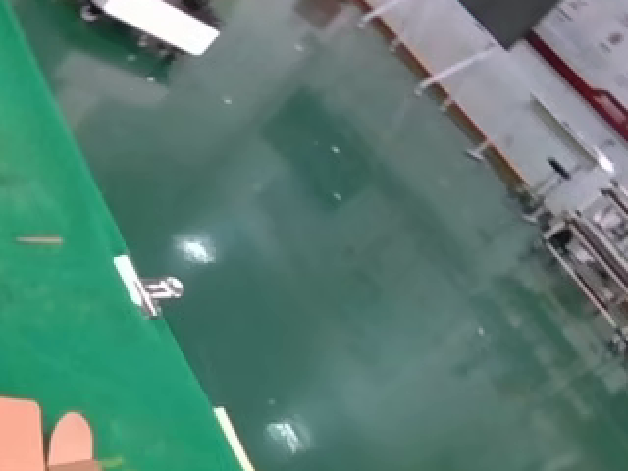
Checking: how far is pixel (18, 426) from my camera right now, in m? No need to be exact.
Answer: Around 0.46 m.
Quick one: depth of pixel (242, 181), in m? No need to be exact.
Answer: Depth: 3.11 m.
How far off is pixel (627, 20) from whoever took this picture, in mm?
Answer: Around 6310 mm.
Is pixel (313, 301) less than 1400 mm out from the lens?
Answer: nope
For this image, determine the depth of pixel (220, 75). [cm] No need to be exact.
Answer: 390 cm.
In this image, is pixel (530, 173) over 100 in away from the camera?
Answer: yep
